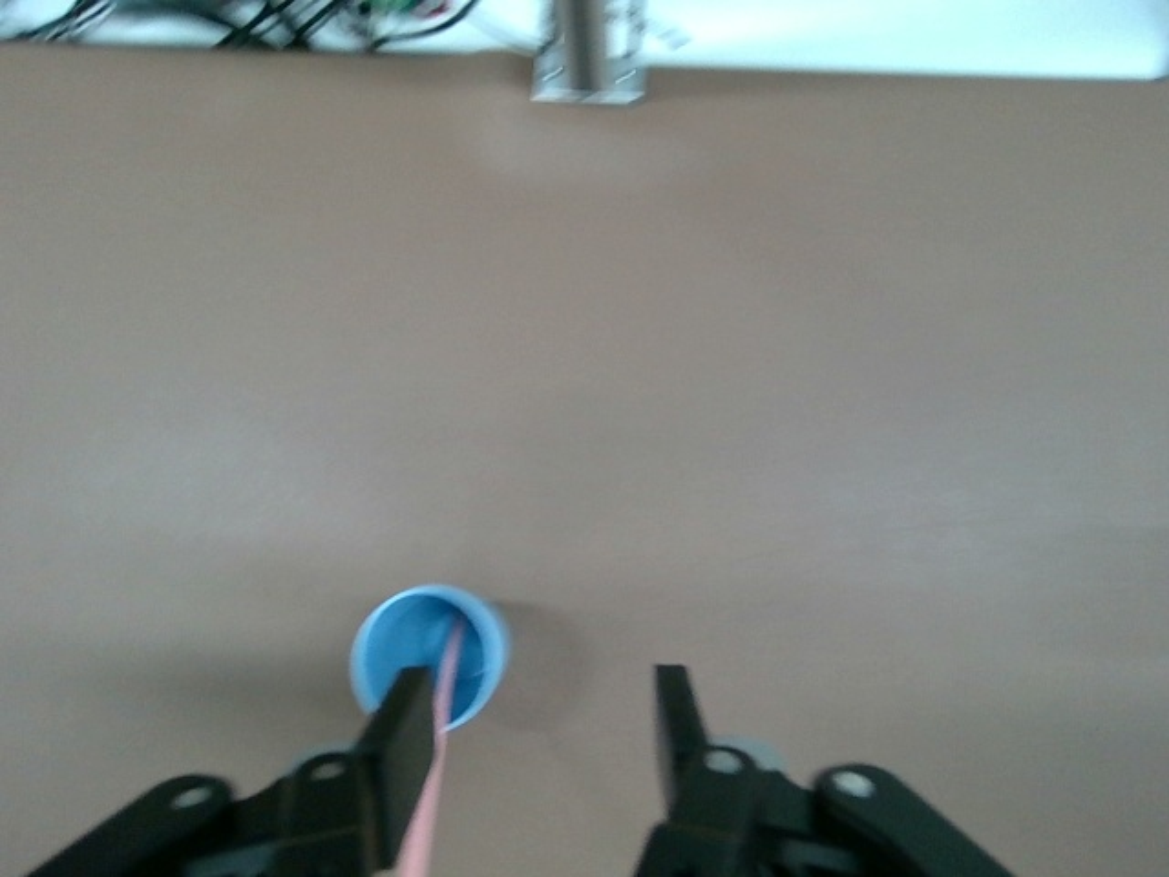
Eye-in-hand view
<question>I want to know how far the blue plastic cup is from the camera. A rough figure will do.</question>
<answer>The distance between the lens and the blue plastic cup is 45 centimeters.</answer>
